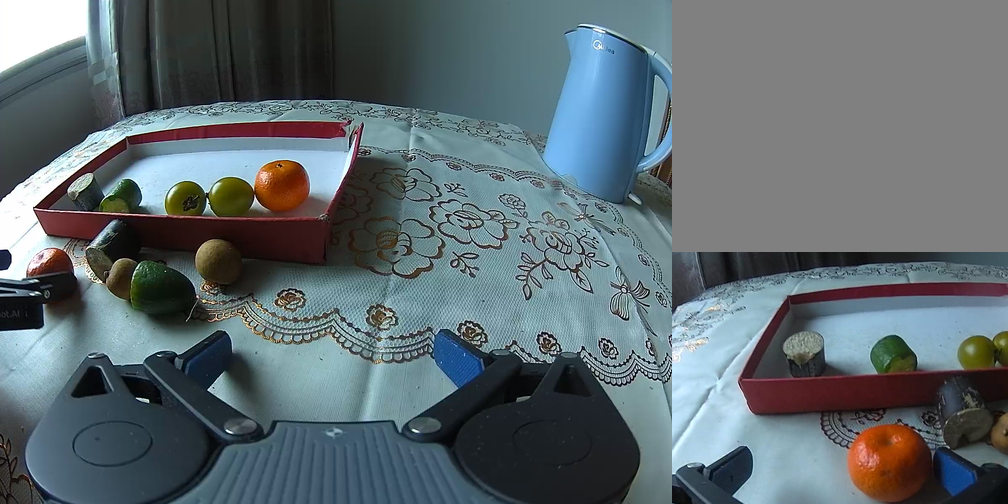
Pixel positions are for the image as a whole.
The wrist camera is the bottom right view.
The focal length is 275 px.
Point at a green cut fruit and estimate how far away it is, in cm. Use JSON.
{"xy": [893, 354], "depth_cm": 20.2}
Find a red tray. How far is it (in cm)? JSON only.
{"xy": [924, 388], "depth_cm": 18.2}
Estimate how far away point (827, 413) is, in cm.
20.5
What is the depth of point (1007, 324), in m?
0.287
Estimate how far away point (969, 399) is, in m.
0.154
